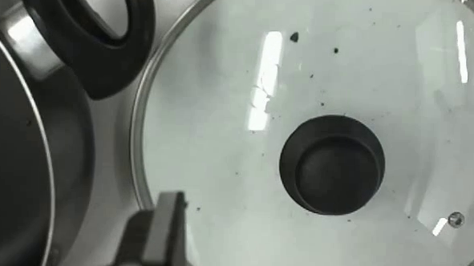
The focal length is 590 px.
Is the round black knob at column 333, row 155 more than 9.5 centimeters in width?
1: No
2: Yes
Answer:
1
Vertical direction only, in the image: which way is the lid at column 337, row 111 from the round black knob at column 333, row 155, up or down?
1: up
2: down
Answer:
1
Holding the camera still, in which sideways direction must the round black knob at column 333, row 155 be moved to be centred in the image?
1: left
2: right
Answer:
1
